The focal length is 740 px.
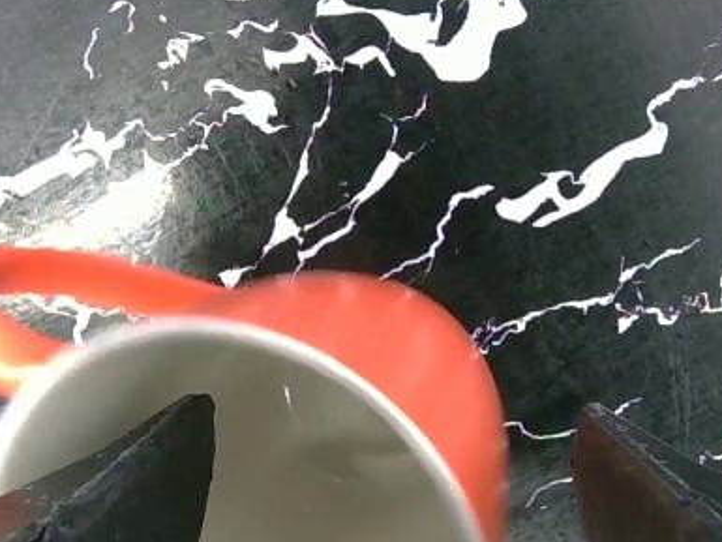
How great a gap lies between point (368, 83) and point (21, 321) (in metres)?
0.119

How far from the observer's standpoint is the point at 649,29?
0.204 meters

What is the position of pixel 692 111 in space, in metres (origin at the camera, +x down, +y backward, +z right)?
(-0.045, -0.205, 0.093)

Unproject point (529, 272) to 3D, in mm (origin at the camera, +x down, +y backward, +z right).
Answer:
(1, -209, 48)

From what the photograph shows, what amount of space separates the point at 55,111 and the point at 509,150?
0.416ft

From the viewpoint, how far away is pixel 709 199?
20.6 cm

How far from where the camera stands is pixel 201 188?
21.1 cm

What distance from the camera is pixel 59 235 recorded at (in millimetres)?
213

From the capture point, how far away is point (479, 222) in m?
0.208

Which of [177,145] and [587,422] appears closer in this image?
[587,422]

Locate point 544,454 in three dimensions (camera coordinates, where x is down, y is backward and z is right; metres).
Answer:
(0.054, -0.211, 0.054)

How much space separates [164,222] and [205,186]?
16 mm

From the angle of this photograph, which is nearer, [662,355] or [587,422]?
[587,422]

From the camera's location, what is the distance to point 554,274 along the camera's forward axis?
209mm

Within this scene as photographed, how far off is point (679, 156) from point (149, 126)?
149mm

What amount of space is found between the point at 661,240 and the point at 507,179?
48 mm

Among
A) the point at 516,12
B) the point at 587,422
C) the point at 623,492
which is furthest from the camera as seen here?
the point at 516,12

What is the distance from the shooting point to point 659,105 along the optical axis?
0.205 meters

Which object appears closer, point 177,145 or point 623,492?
point 623,492

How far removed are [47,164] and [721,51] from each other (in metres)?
0.191

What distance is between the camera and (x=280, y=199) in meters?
0.210

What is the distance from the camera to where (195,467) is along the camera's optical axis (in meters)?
0.137

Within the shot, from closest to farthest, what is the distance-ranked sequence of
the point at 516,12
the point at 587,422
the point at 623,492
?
the point at 623,492 < the point at 587,422 < the point at 516,12
